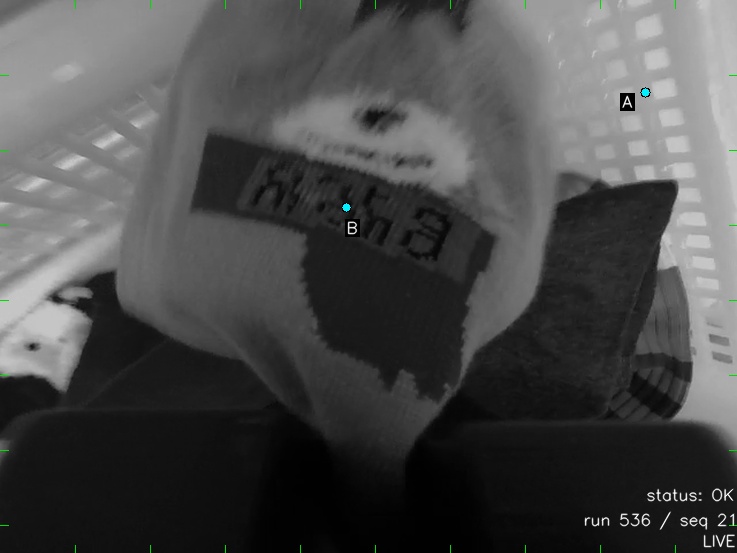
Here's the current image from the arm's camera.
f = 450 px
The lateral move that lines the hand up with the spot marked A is 9 cm to the right.
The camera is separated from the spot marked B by 7 cm.
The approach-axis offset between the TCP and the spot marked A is 6 cm.
